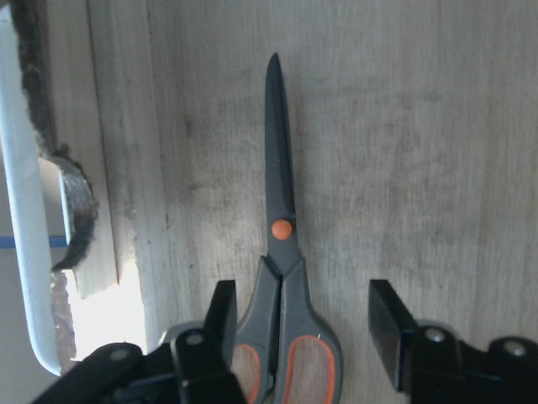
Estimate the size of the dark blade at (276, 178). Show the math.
Actual span ≈ 9.6 cm
Endpoints: (267, 67), (285, 272)
Span in the image = √((285 − 267)² + (272 − 67)²) = 206 px
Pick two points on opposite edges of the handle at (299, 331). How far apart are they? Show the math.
Actual span ≈ 2.7 cm
Endpoints: (280, 330), (335, 334)
Span in the image = √((335 − 280)² + (334 − 330)²) = 55 px
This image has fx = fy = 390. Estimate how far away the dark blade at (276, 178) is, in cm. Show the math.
Distance = focal length × actual span ÷ span in the image = 390 × 9.6 ÷ 206 = 18.2 cm
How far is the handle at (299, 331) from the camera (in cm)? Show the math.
Distance = focal length × actual span ÷ span in the image = 390 × 2.7 ÷ 55 = 19.1 cm
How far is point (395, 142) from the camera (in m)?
0.185
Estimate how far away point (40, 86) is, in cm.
12.5
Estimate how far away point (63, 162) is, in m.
0.135
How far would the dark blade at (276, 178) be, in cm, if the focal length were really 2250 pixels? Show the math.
Distance = focal length × actual span ÷ span in the image = 2250 × 9.6 ÷ 206 = 104.9 cm
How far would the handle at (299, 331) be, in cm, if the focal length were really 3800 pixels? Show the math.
Distance = focal length × actual span ÷ span in the image = 3800 × 2.7 ÷ 55 = 186.5 cm
